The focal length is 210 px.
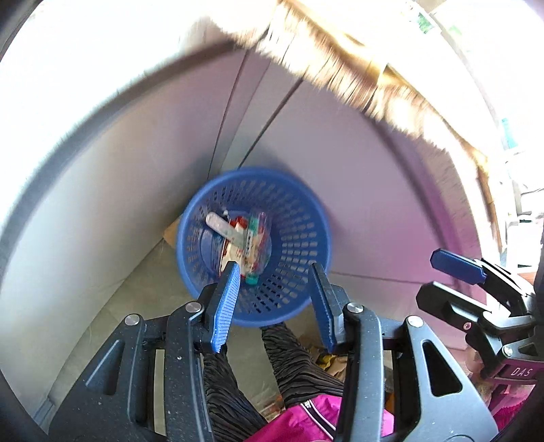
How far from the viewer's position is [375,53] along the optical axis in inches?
3.59

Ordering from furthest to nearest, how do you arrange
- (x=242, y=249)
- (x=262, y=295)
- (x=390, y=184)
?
(x=242, y=249)
(x=262, y=295)
(x=390, y=184)

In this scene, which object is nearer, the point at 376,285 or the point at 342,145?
the point at 342,145

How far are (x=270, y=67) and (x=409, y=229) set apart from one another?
11.20 inches

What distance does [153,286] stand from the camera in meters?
0.69

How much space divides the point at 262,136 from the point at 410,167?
0.787 feet

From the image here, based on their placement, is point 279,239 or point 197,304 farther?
point 279,239

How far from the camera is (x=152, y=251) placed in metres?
0.70

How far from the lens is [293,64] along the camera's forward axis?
98 mm

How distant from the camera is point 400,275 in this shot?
0.34 meters

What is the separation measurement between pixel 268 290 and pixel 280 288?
3.2cm

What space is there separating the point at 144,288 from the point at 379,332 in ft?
2.78

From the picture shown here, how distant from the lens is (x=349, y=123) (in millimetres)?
209

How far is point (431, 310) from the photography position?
89 mm

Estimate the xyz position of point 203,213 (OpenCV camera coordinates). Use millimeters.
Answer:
(-132, -4, 384)

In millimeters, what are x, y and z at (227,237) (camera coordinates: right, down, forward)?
(-110, 51, 498)

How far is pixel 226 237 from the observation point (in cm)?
49.7

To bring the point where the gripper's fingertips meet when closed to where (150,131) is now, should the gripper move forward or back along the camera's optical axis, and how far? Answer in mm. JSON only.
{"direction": "forward", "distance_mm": 23}

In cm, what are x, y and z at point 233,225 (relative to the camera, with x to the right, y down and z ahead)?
(-10.2, 2.4, 53.0)

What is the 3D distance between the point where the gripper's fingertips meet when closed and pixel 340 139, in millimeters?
184

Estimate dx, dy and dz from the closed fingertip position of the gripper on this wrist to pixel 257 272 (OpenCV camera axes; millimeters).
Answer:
(-41, 111, 400)

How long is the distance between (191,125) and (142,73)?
0.491 ft

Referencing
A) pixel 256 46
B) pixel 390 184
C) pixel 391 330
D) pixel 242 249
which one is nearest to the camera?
pixel 391 330

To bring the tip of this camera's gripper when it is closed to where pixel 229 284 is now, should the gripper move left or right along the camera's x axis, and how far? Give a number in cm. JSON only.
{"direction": "left", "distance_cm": 2.1}

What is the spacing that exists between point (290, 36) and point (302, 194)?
0.929 ft

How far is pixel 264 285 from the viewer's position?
1.554 ft

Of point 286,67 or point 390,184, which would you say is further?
point 390,184
